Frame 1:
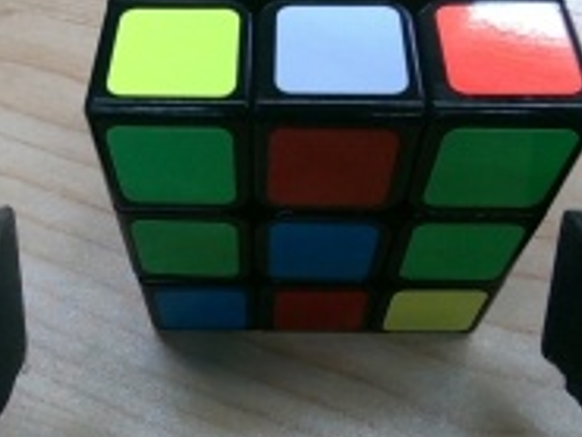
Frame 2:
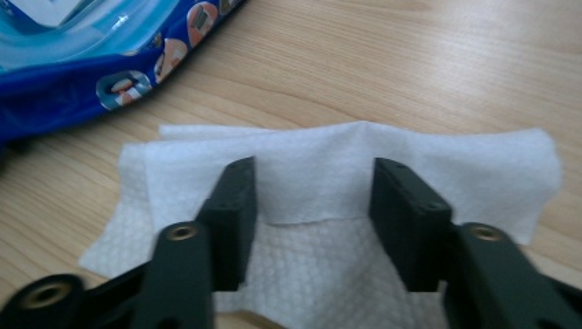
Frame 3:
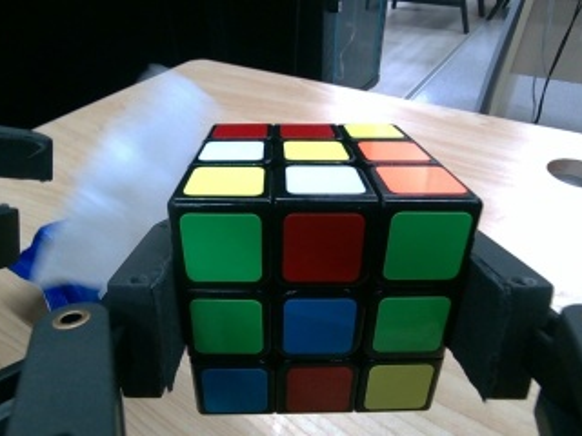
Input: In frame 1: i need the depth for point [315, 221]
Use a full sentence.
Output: Point [315, 221] has a depth from the camera of 9.1 cm.
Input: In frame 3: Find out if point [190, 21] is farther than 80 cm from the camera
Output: Yes
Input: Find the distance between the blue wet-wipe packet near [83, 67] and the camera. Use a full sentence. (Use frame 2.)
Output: As far as I can tell, the blue wet-wipe packet near [83, 67] is 10.9 cm from the camera.
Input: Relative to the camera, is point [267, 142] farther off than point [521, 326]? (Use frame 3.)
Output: Yes
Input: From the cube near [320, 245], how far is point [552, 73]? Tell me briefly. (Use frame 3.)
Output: Straight-line distance, the cube near [320, 245] to point [552, 73]: 161.5 cm.
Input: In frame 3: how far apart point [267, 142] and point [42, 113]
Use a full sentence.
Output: The straight-line distance between point [267, 142] and point [42, 113] is 113.3 cm.
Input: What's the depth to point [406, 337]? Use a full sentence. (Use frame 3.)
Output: The estimated depth of point [406, 337] from the camera is 7.8 cm.
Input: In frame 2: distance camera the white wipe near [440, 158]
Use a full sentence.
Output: The distance between the lens and the white wipe near [440, 158] is 10.1 cm.
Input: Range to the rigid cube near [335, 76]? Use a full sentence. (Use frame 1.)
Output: Relative to the camera, the rigid cube near [335, 76] sits at a depth of 7.6 cm.
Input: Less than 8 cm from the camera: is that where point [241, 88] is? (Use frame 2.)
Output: No
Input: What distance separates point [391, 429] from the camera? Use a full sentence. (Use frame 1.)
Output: Measured from the camera, point [391, 429] is 11.2 cm away.
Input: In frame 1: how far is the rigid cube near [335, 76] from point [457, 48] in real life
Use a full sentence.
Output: The 3D distance between point [457, 48] and the rigid cube near [335, 76] comes to 1.5 cm.
